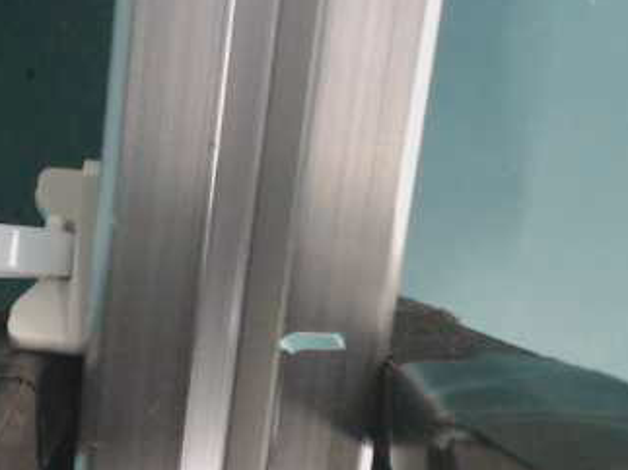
pixel 304,267 distance to camera: 4.6 inches.
pixel 220,259 z-depth: 4.6 inches.
excess range of pixel 601,148 relative to pixel 380,148: 2.7 inches.
pixel 166,336 depth (from camera): 4.6 inches.
d(pixel 378,0, pixel 601,148): 3.2 inches.
direct distance pixel 166,336–pixel 304,267: 0.6 inches.
pixel 127,354 camera depth: 4.5 inches.
